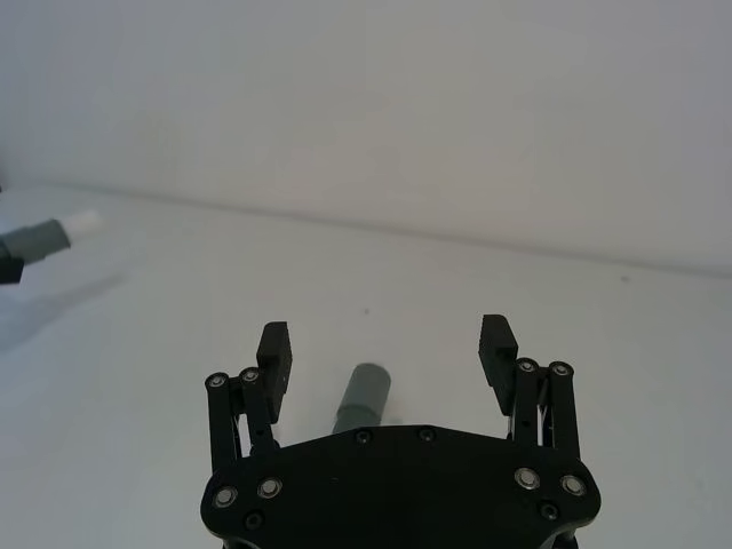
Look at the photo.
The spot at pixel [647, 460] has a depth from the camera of 233 millimeters.
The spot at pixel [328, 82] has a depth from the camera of 445 millimeters.
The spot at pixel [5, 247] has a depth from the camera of 306 millimeters.
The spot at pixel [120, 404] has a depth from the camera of 292 millimeters.
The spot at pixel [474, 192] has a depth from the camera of 447 millimeters.
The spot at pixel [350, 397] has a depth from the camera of 279 millimeters.
